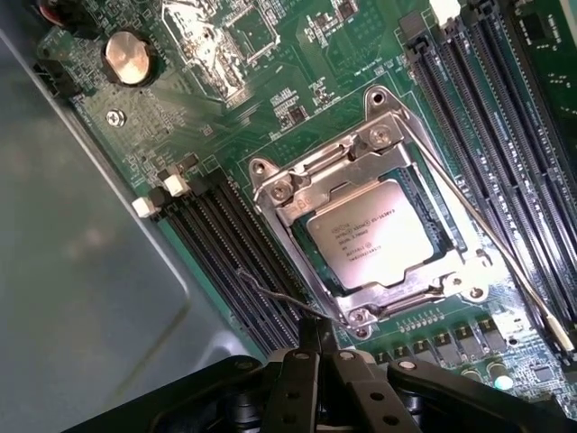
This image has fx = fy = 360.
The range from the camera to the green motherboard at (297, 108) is 14.3 centimeters.
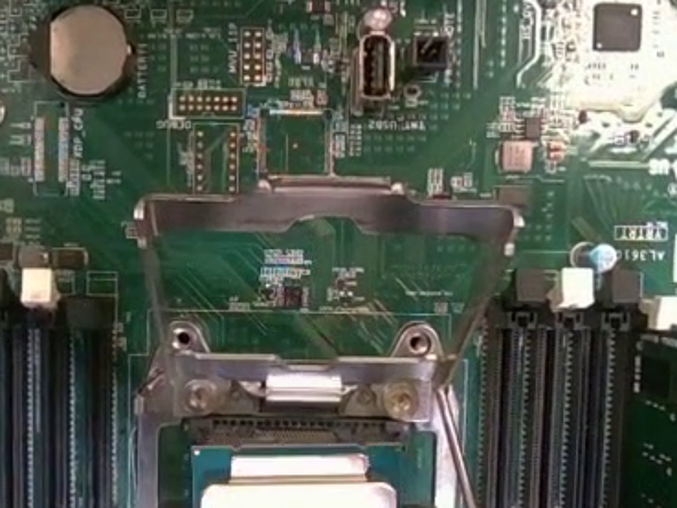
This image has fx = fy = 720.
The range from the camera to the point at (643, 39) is 18.1 centimeters.
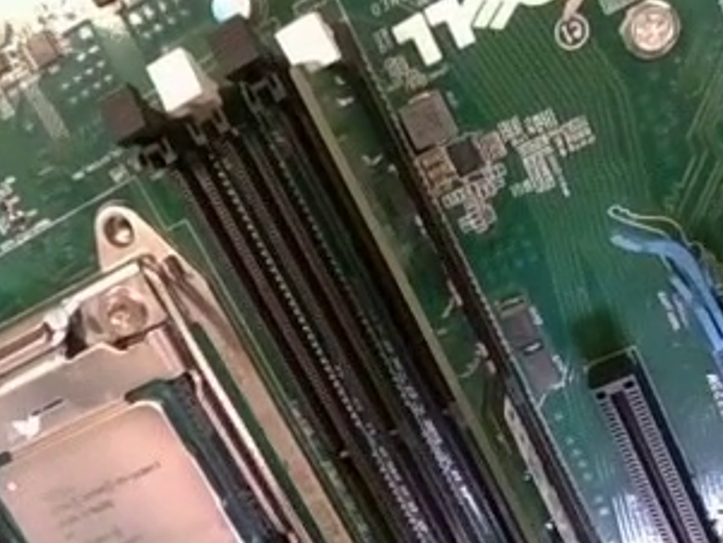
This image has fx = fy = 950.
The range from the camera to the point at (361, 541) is 17.9 centimeters.
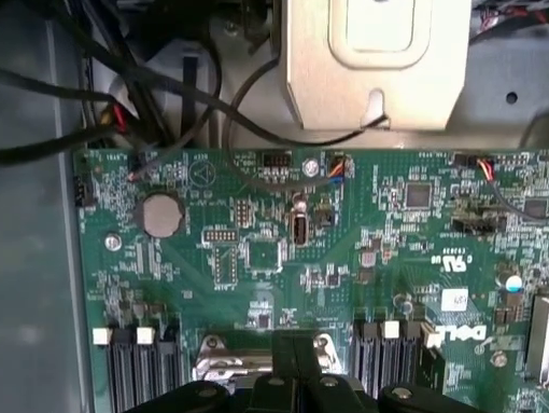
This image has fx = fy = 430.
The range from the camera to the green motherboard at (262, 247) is 20.6 centimeters.
